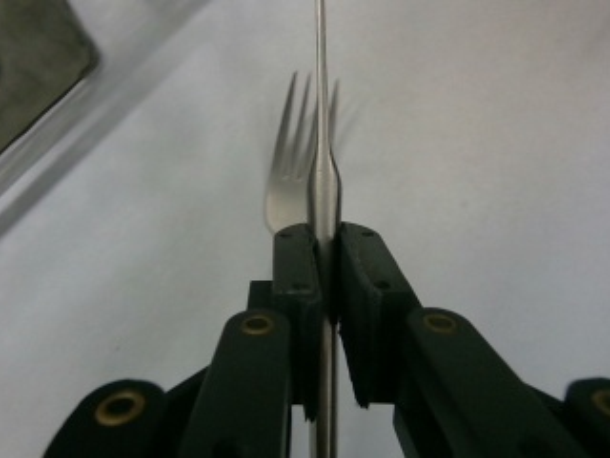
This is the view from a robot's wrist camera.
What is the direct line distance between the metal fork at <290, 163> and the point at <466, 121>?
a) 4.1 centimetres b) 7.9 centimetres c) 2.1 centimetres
b) 7.9 centimetres
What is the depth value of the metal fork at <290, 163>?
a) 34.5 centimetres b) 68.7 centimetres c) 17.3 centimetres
c) 17.3 centimetres
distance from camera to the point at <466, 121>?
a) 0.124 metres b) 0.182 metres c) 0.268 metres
b) 0.182 metres
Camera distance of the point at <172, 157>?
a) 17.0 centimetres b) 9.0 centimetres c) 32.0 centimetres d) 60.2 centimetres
a) 17.0 centimetres
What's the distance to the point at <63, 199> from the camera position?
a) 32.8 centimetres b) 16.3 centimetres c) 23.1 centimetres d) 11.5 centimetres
b) 16.3 centimetres
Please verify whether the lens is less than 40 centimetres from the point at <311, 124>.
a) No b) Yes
b) Yes
